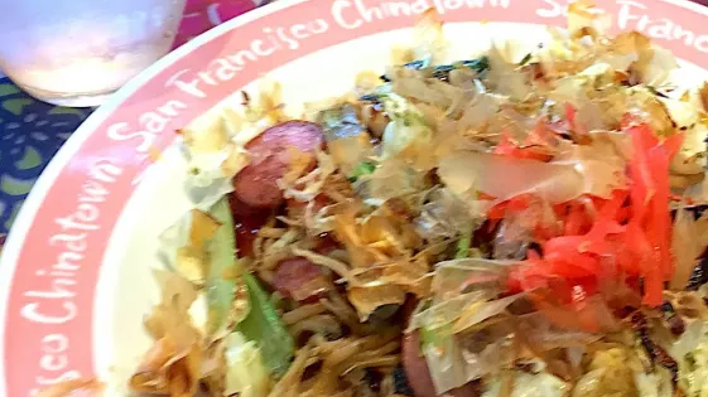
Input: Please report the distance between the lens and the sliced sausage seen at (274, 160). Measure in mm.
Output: about 301 mm
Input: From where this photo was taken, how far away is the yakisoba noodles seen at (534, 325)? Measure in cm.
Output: about 27.0 cm
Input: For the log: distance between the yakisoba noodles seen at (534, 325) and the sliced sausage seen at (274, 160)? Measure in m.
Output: about 0.078 m
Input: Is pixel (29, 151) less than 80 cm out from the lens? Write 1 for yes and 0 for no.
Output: 1
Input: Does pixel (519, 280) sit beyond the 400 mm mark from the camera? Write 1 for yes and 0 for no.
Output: 0
